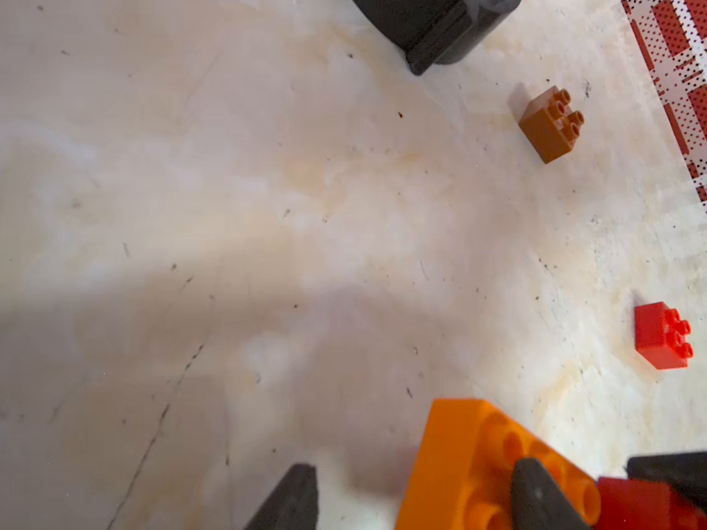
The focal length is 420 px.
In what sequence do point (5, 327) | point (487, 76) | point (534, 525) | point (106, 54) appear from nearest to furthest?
point (534, 525) < point (5, 327) < point (106, 54) < point (487, 76)

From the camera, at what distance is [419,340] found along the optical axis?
0.17 m

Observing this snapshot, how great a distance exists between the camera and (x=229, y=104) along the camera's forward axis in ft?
0.49

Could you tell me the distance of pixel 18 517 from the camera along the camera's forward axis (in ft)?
0.33

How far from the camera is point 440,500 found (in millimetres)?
96

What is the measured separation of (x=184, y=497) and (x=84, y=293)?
54mm

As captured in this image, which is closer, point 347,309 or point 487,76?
point 347,309

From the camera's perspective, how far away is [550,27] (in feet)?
1.03

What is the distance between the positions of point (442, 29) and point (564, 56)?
19.2 centimetres

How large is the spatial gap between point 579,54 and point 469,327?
28.6 centimetres

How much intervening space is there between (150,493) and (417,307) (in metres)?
0.10

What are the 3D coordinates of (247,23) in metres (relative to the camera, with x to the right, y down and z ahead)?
(-0.038, -0.085, 0.161)

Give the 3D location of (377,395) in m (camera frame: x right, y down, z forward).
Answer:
(0.010, 0.043, 0.152)

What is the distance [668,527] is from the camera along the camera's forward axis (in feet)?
0.31

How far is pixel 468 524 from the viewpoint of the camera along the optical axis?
0.09 m

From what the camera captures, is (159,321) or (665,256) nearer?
(159,321)

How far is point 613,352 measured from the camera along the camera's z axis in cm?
24.6

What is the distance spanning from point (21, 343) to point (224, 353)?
44mm

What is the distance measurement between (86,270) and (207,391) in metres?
0.04

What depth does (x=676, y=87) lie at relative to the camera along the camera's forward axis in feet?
1.59

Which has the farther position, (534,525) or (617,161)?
(617,161)

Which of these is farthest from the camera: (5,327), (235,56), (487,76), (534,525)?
(487,76)

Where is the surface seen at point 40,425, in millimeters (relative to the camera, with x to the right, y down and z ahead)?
(-68, 33, 106)
